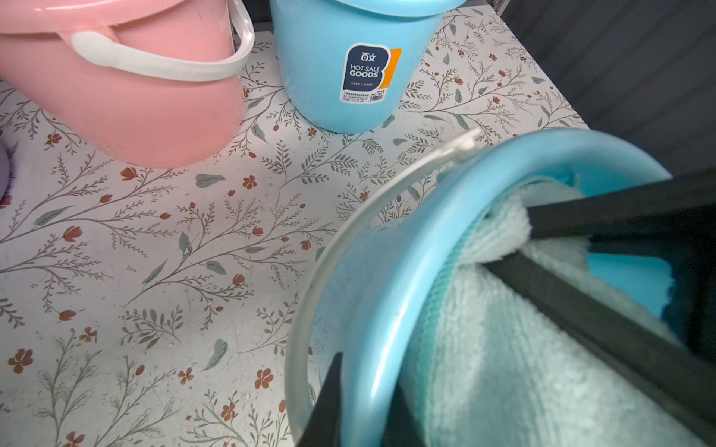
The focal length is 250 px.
Would pixel (206, 194) be more than 20 cm from the camera in this shot? Yes
What's the distance to pixel (87, 300) from the camera position, in cm? Tell me briefly. About 23.2 cm.
Depth ordering question: pixel (512, 132) in front of pixel (590, 392) relative to the camera? No
Pixel (619, 315) or pixel (373, 43), farther from camera? Tell me briefly. Pixel (373, 43) is farther.
